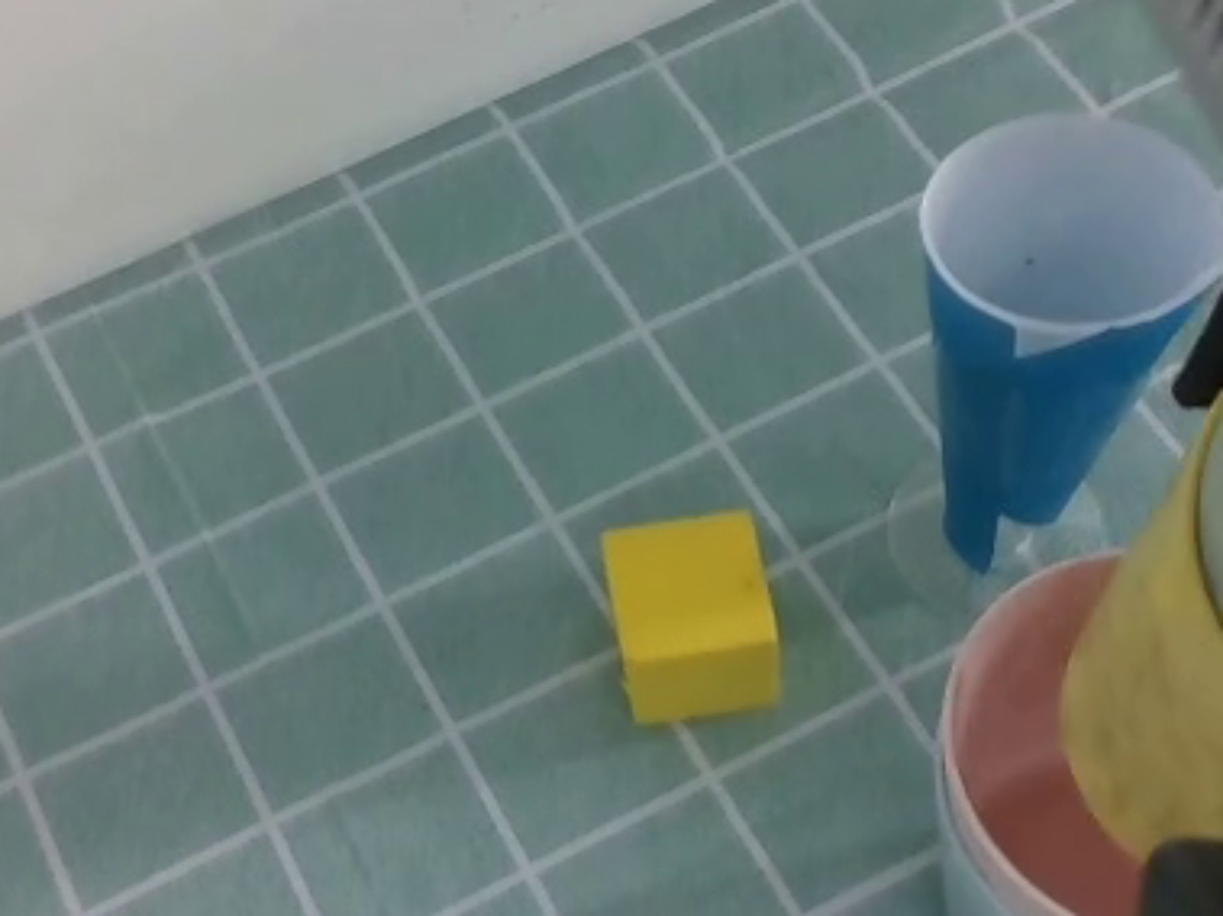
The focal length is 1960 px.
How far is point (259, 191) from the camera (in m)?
0.576
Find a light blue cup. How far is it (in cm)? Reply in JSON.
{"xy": [1072, 230], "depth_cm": 41.2}
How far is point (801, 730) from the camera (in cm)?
47.3
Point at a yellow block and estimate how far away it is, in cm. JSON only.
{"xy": [695, 611], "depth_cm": 45.2}
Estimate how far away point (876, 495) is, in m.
0.507
